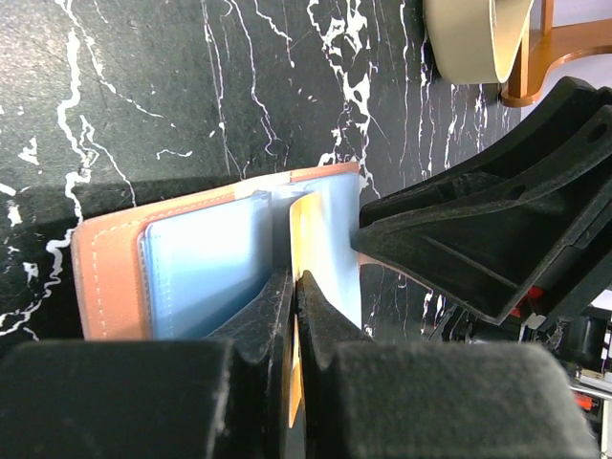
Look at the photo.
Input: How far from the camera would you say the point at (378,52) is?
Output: 212 mm
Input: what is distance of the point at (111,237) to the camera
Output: 93 mm
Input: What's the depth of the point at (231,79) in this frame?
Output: 135 mm
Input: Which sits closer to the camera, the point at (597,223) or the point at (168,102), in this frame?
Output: the point at (168,102)
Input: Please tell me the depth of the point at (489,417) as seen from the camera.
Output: 30 mm
